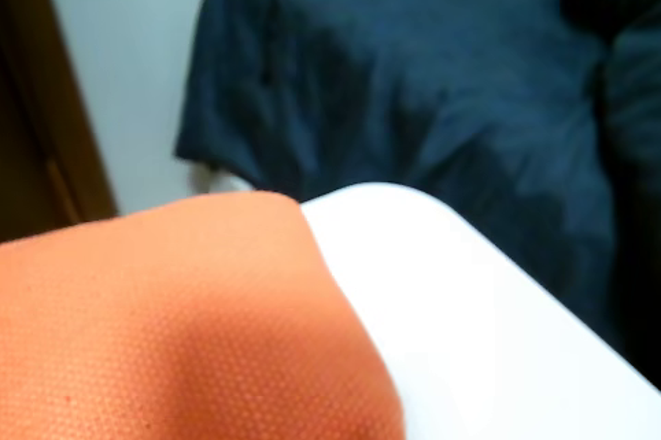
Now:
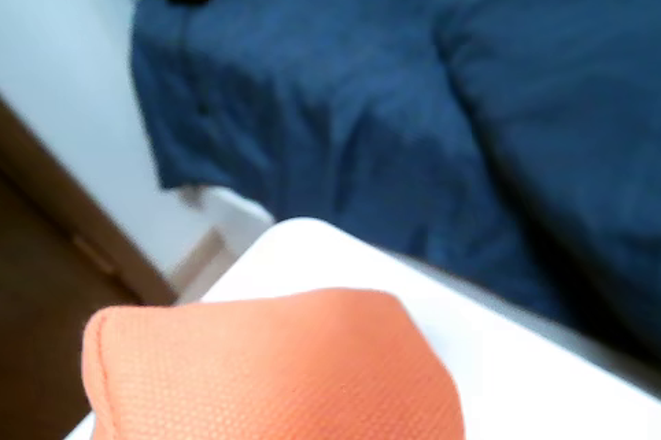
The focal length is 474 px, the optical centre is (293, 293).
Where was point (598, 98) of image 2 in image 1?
out of view
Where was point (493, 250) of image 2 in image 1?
hidden
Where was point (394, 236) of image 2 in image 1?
hidden
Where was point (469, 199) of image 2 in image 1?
[575, 292]
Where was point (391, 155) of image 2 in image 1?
[487, 204]
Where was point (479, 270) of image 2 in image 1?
hidden
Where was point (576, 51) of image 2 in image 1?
out of view
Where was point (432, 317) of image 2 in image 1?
out of view
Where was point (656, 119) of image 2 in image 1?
out of view
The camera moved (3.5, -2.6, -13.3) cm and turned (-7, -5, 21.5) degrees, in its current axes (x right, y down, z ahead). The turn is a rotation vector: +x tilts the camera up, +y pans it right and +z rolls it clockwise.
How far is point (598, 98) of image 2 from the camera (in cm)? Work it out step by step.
In image 1: out of view, so can't triangulate
Depth by eye ~ 31.7 cm
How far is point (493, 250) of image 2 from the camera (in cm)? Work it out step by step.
In image 1: hidden, so can't triangulate
Depth by eye ~ 42.6 cm
